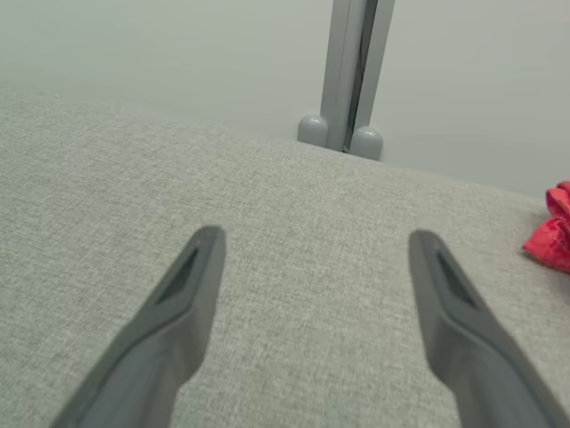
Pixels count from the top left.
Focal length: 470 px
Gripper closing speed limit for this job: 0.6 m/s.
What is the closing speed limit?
The closing speed limit is 0.6 m/s.

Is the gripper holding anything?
No, the gripper is open and there is nothing between its fingers.

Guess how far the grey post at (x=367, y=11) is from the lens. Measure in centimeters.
50.7 cm

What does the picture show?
Two grey gripper fingers are open over a speckled grey surface, with a shiny red item at the right edge and grey uprights against a pale backdrop.

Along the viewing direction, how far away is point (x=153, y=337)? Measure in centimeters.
7.7 cm

